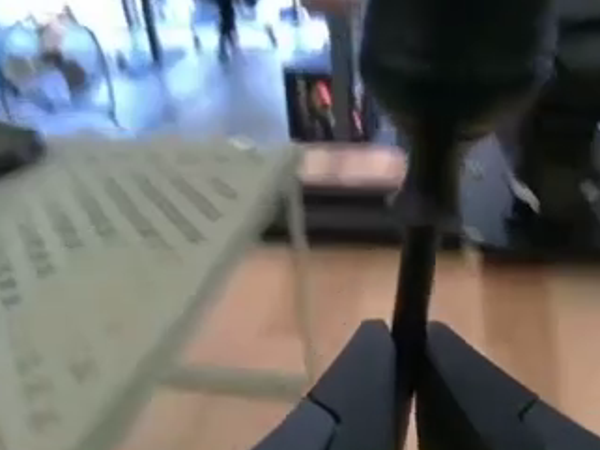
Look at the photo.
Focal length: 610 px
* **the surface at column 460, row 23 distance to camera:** 7.6 cm
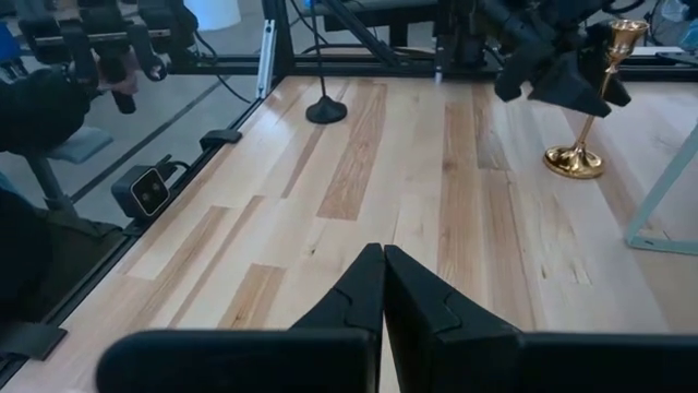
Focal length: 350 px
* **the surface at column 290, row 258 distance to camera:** 34.2 cm
